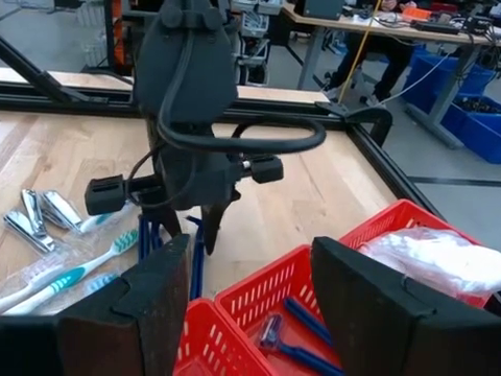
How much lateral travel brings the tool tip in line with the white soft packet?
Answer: Best guess: 18.0 centimetres right.
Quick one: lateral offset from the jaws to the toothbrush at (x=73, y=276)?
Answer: From here, 14.1 centimetres left.
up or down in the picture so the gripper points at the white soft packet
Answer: Down, in the camera frame.
